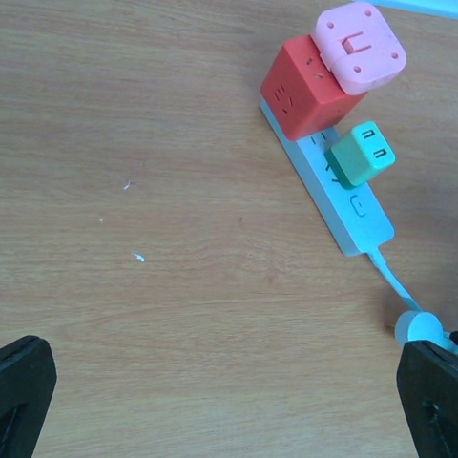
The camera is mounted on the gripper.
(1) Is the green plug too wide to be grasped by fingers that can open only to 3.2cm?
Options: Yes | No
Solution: Yes
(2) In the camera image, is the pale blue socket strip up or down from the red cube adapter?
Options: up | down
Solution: down
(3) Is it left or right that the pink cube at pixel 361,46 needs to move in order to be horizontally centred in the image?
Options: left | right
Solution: left
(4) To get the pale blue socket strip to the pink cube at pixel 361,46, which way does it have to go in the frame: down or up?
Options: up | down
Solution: up
